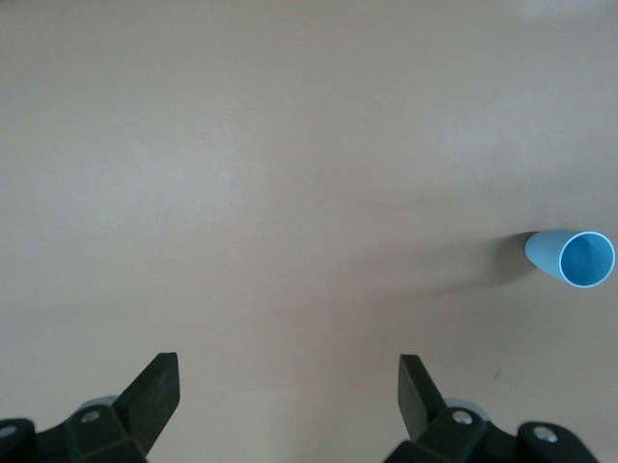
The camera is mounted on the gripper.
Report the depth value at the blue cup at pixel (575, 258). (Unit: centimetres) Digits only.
57.0
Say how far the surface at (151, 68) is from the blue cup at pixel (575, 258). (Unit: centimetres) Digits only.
71.1
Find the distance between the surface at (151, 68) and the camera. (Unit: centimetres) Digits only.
56.2
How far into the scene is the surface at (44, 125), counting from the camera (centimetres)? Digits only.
57.0
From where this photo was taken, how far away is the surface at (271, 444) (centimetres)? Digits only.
64.4
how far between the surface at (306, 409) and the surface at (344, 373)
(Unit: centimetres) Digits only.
9.1
